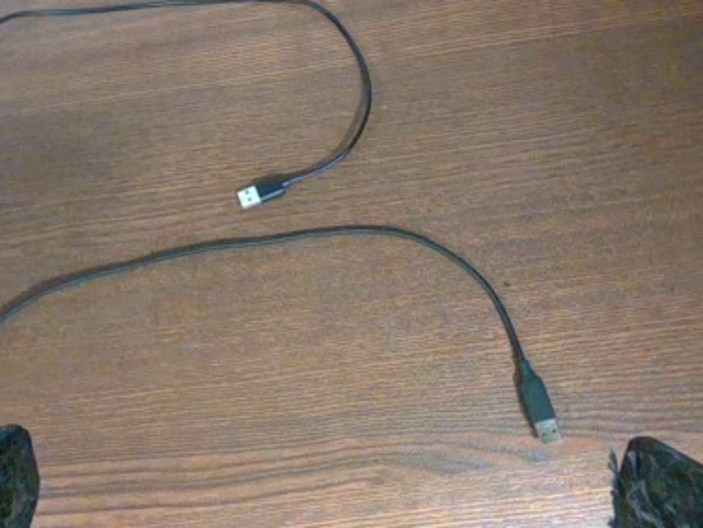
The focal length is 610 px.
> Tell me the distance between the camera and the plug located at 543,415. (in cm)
Maybe 35.7 centimetres.
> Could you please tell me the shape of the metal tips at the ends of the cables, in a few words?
Flat and rectangular
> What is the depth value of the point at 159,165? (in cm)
Roughly 40.5 centimetres.
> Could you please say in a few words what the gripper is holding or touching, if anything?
Nothing
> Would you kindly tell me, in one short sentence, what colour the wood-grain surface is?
The wood-grain surface is brown.
